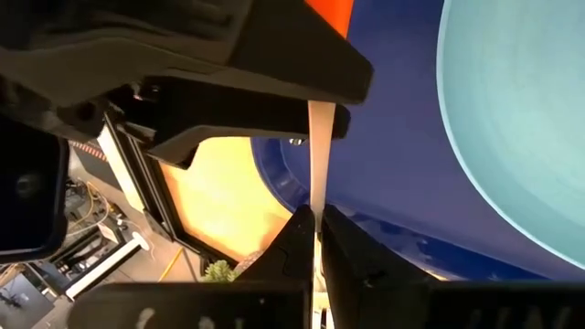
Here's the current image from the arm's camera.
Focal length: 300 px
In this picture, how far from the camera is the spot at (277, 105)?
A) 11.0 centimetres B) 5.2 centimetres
A
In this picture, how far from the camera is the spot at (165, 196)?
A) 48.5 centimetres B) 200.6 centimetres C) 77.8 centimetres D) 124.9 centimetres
A
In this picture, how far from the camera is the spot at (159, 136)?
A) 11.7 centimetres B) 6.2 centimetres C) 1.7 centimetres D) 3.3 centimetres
A
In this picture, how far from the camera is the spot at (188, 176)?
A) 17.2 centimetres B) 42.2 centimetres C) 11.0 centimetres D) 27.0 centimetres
B
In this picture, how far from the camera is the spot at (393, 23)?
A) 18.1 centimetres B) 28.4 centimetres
A
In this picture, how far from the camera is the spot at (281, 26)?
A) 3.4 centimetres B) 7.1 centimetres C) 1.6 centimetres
B
